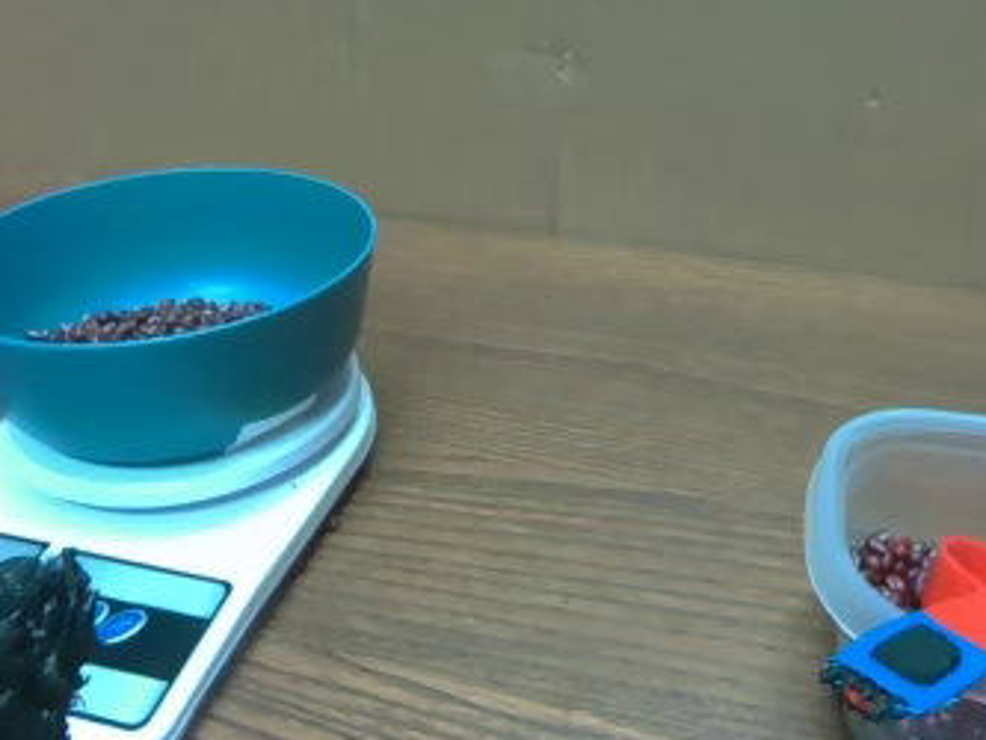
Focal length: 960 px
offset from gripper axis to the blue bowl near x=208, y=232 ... left: 17.1 centimetres and down: 10.7 centimetres
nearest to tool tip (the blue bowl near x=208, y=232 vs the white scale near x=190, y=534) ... the white scale
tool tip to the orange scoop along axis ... 13.3 centimetres
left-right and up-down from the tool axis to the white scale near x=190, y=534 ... left: 13.5 centimetres and down: 16.2 centimetres
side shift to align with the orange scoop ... right: 11.5 centimetres
